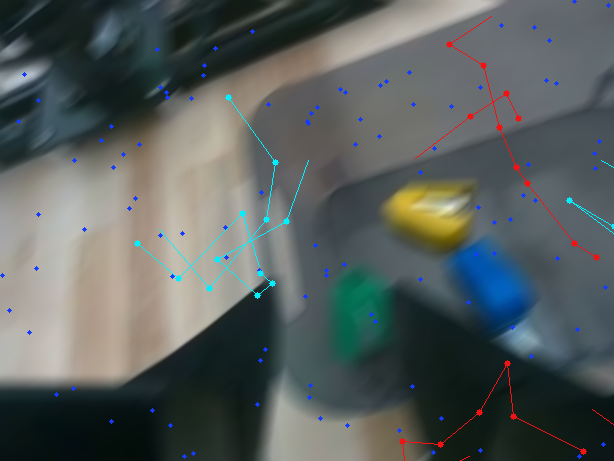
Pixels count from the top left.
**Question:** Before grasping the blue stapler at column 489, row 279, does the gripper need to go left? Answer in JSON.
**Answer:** {"answer": false}

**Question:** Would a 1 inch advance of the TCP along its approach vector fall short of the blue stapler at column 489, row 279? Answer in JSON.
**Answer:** {"answer": true}

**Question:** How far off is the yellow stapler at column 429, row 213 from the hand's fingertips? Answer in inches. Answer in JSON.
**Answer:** {"answer_in": 4.4}

